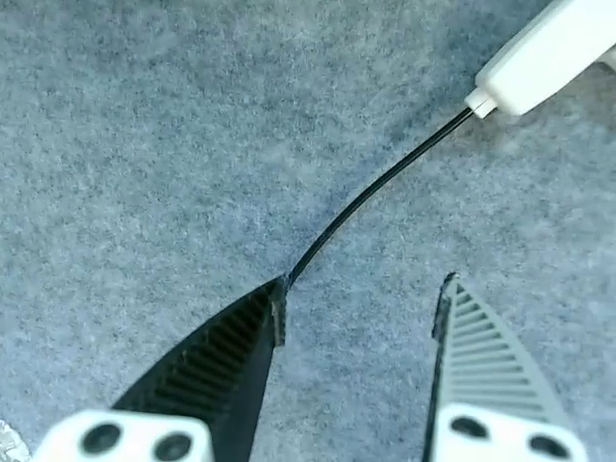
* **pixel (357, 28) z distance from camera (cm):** 17.9
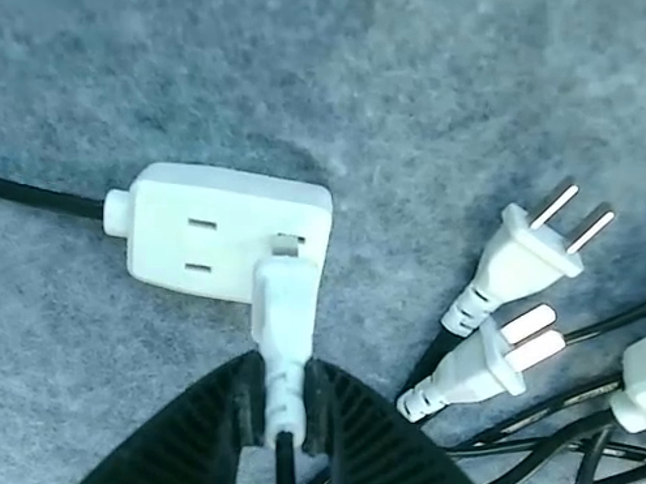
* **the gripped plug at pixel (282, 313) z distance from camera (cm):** 13.0
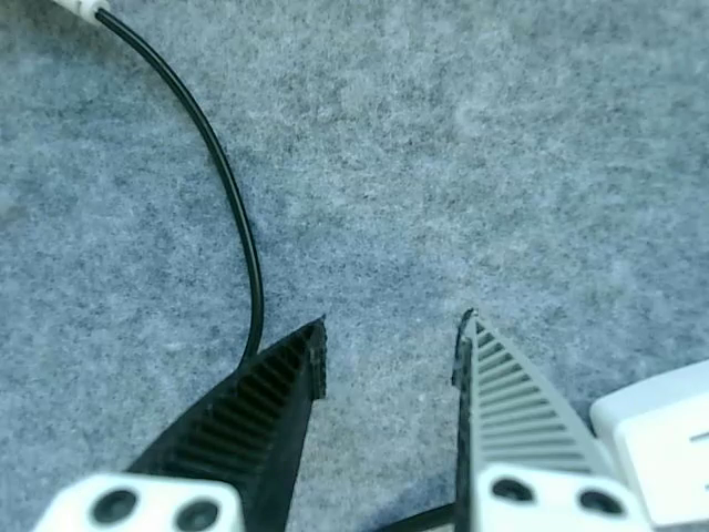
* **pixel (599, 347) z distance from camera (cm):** 13.3
